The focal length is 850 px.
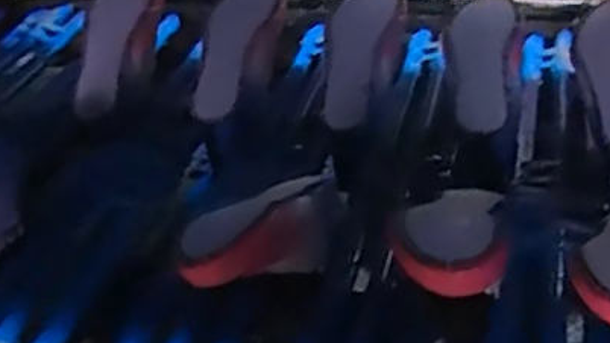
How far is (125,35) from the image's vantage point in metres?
0.95

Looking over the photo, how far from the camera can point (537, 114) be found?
38.22 inches

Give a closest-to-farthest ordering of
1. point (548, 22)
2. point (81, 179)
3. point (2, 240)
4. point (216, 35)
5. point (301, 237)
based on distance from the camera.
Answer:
point (301, 237)
point (2, 240)
point (81, 179)
point (216, 35)
point (548, 22)

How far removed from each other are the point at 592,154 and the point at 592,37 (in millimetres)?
142

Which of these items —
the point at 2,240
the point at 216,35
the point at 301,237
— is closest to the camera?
the point at 301,237

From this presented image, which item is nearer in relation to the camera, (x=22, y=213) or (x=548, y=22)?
(x=22, y=213)

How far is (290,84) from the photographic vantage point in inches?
40.36

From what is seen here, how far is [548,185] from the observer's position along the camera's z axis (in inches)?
31.93

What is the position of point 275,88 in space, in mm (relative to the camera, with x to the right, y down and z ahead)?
(-36, -99, 1017)

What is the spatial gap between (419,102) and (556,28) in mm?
251

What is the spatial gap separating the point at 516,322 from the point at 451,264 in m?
0.15

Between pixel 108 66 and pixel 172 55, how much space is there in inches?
8.40

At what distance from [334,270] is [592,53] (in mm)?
360

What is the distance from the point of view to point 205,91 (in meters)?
0.90

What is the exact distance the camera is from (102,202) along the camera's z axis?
0.82m

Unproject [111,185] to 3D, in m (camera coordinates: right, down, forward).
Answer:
(-0.193, 0.014, 0.837)

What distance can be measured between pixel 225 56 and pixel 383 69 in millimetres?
170

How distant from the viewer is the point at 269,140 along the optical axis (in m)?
0.96

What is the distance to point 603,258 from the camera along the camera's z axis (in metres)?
0.58

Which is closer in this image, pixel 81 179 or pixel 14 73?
pixel 81 179

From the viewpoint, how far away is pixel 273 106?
100.0 cm

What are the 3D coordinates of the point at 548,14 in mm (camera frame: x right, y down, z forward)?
(308, -199, 1091)

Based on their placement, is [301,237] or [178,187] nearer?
[301,237]
